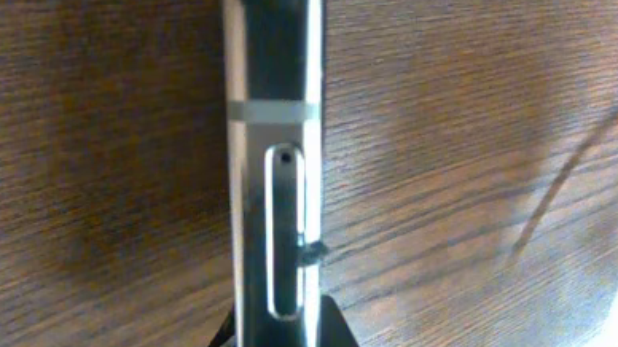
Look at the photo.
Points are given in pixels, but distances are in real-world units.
(1) Say how far the spot at pixel column 578, row 272 is from the spot at pixel column 94, row 129. Tell me briefly.
Solution: Close to 8.1 inches.
(2) distance from the spot at pixel column 109, row 91 to the spot at pixel column 424, row 244? Tell me briefly.
Solution: roughly 4.0 inches
(3) From where this photo was taken, how far away is the spot at pixel column 578, row 272? Tell me briefly.
Solution: 8.7 inches from the camera.
(4) Roughly how much farther back than the spot at pixel column 94, row 129 is the spot at pixel column 566, row 274? Answer in a sentence.
Solution: The spot at pixel column 566, row 274 is farther by 4.9 inches.
(5) I need to know: is the spot at pixel column 424, row 244 over 9.6 inches from the camera?
Solution: No.
(6) Estimate the camera's range to the spot at pixel column 414, row 333. Answer in a sentence.
Solution: That's 6.5 inches.
(7) The spot at pixel column 109, row 91: more than 3 inches from the lens or not?
Solution: Yes.
(8) What is the distance between the camera and the spot at pixel column 569, row 118? Tell me briefly.
Solution: Roughly 7.3 inches.
